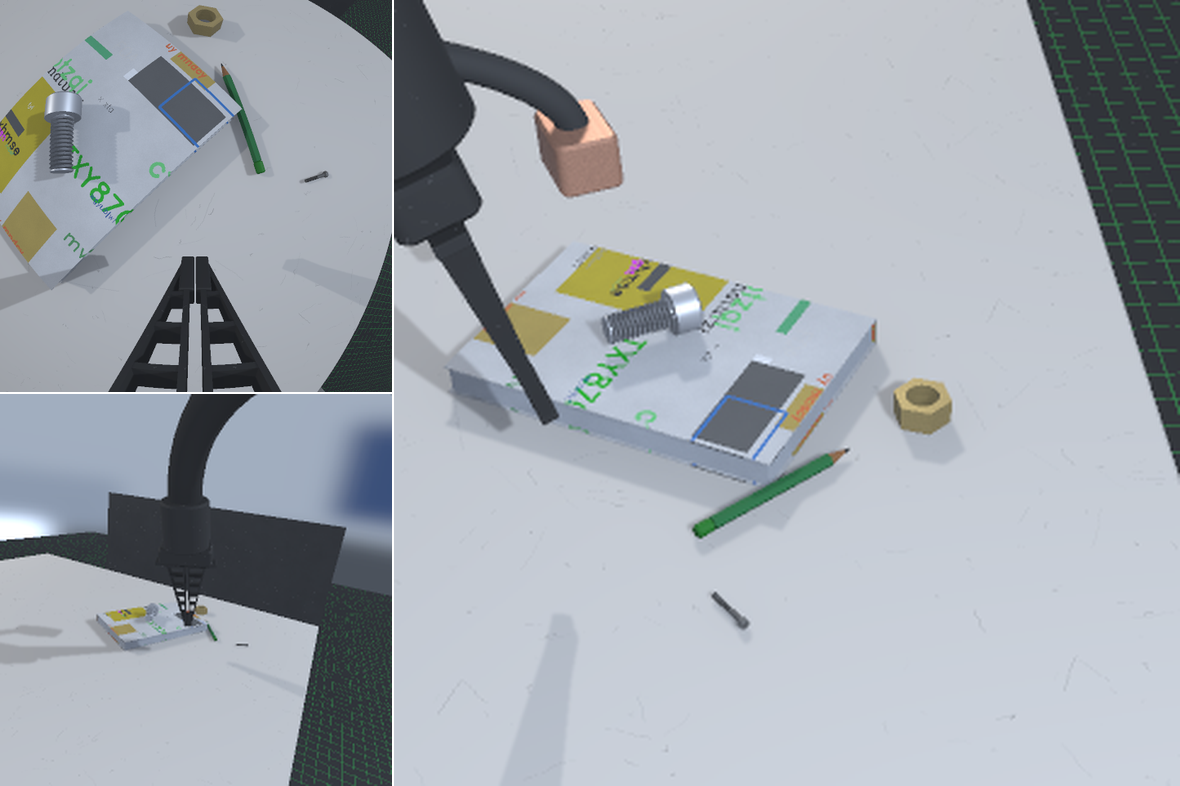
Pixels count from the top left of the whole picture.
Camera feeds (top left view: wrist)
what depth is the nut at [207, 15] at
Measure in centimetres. 15.9 cm
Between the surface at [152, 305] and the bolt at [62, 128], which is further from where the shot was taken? The surface at [152, 305]
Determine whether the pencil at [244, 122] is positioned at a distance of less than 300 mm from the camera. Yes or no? Yes
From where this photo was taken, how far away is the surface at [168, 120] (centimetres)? 14.3 cm
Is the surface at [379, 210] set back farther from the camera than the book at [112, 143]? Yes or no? Yes
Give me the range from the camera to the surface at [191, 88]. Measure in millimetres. 145 mm
